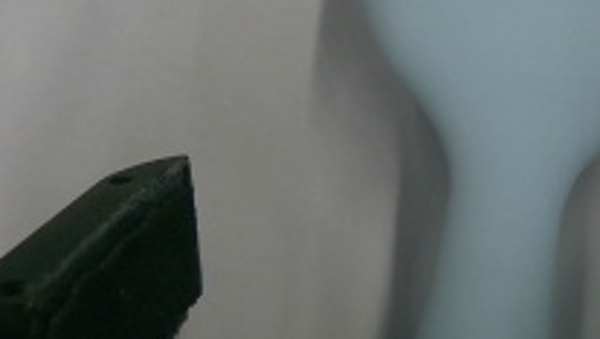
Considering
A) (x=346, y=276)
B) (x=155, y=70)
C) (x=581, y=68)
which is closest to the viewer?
(x=581, y=68)

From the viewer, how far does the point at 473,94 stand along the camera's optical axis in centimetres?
10.5

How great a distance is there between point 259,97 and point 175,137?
2.1 centimetres

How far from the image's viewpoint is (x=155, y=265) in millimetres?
83

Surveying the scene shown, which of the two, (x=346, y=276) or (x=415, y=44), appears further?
(x=346, y=276)

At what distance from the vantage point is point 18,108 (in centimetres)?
16.1

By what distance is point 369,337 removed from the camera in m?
0.132

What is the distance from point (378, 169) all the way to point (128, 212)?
0.233 feet

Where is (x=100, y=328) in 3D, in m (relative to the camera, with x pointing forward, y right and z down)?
(0.073, -0.021, 0.017)

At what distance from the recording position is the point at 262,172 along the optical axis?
145mm

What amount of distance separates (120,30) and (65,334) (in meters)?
0.107

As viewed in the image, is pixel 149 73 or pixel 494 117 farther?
pixel 149 73

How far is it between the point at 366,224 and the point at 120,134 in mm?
61

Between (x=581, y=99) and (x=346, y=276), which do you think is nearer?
(x=581, y=99)

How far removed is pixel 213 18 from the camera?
0.156 m

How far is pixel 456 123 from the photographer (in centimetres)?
10.6

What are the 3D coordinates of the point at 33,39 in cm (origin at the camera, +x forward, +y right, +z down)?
(16.5, -6.3, -3.2)

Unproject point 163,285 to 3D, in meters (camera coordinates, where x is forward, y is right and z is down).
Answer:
(0.085, -0.017, 0.015)

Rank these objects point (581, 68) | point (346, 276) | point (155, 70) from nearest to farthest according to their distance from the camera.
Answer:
point (581, 68), point (346, 276), point (155, 70)

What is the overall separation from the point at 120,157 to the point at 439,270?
81mm

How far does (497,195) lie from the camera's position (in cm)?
10.3

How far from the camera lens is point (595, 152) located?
0.103 m
